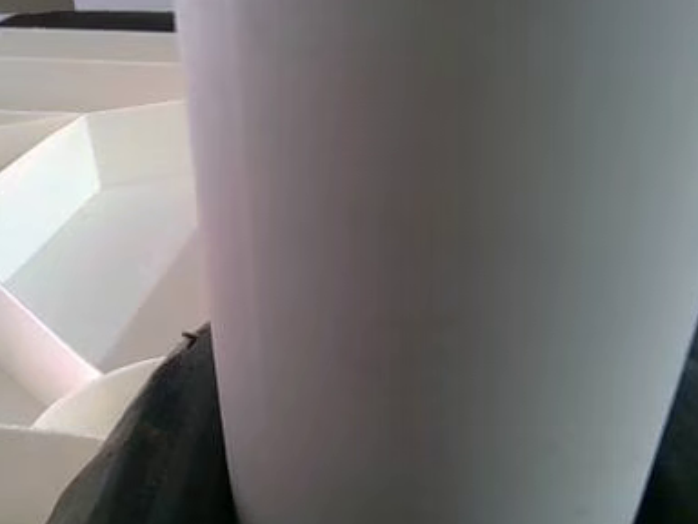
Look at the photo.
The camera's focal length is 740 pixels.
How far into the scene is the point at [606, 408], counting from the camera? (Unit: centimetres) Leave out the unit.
5.4
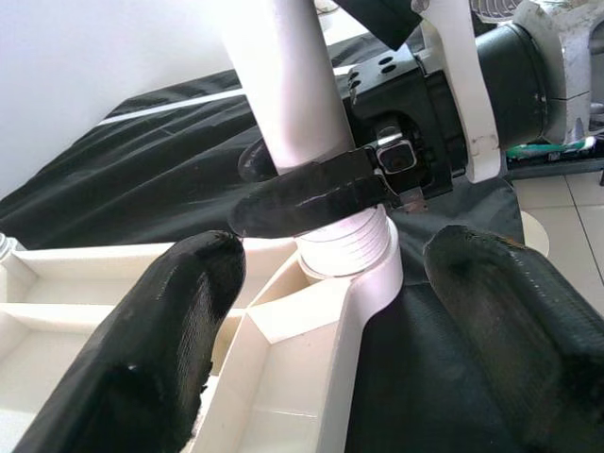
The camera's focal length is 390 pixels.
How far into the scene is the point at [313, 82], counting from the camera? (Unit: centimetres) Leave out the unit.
13.4
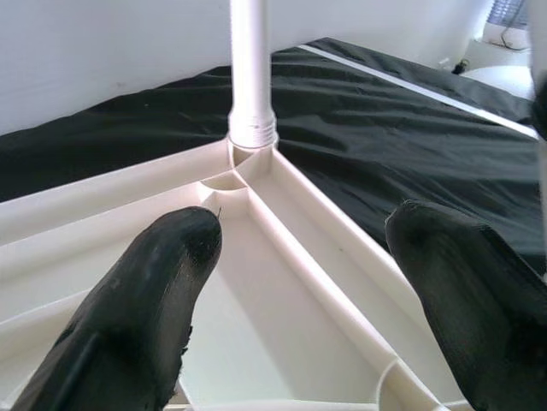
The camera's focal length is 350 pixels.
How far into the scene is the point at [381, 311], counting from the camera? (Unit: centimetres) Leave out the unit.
24.3
